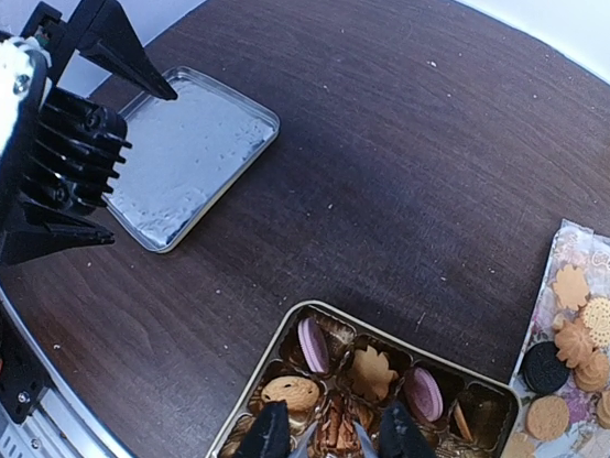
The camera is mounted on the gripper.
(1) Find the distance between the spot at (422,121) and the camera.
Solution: 14.8 in
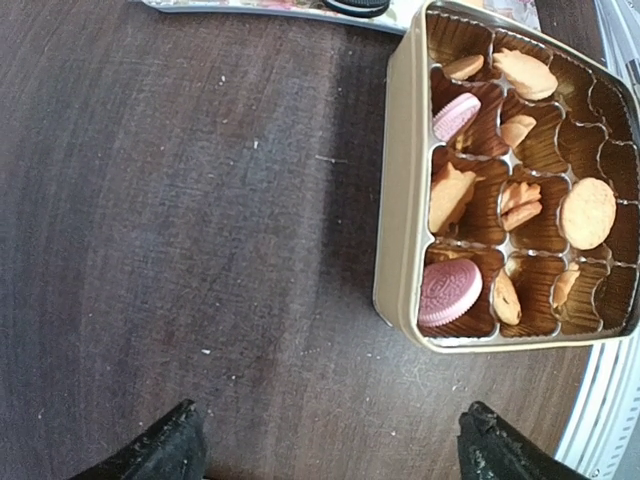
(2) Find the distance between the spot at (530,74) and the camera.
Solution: 5.9 in
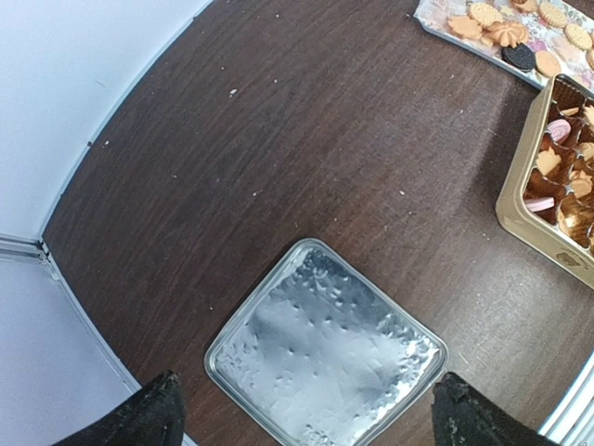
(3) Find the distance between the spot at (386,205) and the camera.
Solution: 11.8 in
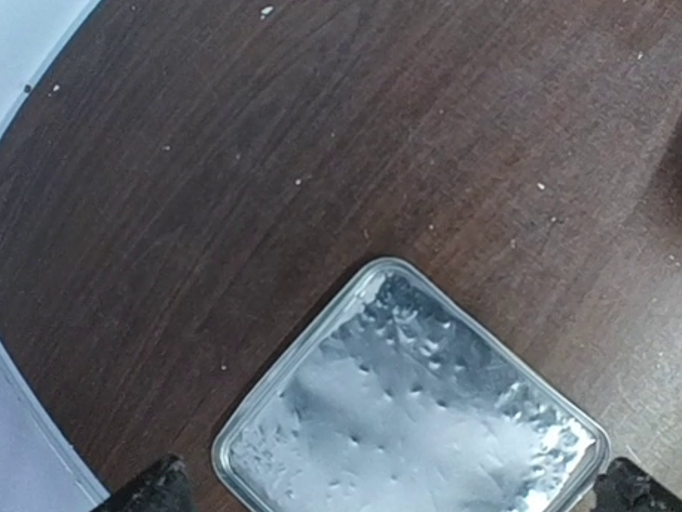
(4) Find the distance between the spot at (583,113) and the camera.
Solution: 11.0 in
